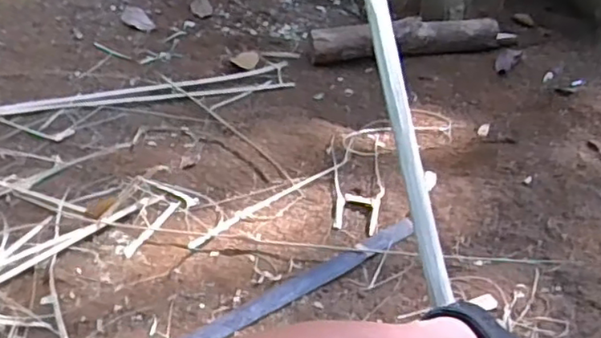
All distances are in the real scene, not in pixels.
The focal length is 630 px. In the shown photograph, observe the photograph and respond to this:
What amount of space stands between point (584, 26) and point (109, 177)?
1160 millimetres

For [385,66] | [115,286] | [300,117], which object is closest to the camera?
[385,66]

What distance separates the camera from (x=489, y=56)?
140.6 centimetres

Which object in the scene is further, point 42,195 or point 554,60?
point 554,60

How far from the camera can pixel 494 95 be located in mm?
1302

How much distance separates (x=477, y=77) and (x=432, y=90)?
10.8 cm

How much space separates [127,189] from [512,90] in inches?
31.47

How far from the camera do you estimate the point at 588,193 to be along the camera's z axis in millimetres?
1049

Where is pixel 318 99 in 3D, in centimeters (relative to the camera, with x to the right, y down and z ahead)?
(3.6, -14.0, 127.7)

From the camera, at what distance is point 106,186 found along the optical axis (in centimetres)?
102.7

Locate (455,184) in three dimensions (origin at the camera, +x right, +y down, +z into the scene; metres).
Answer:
(0.260, 0.026, 1.063)

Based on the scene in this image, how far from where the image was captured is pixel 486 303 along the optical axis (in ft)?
2.835

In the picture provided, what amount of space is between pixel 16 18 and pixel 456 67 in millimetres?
985

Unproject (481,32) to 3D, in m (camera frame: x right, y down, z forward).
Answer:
(0.406, -0.307, 1.423)

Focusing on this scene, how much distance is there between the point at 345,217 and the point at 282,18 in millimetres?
682

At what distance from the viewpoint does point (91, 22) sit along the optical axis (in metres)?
1.443

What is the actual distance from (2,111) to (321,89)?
0.605m

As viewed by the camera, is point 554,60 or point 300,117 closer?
point 300,117

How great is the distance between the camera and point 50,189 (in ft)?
3.368

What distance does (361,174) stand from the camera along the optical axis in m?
1.082

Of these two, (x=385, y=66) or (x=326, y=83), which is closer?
(x=385, y=66)

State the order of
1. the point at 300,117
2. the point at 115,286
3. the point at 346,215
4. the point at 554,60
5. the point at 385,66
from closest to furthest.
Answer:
the point at 385,66, the point at 115,286, the point at 346,215, the point at 300,117, the point at 554,60

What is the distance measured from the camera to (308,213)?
1006 mm
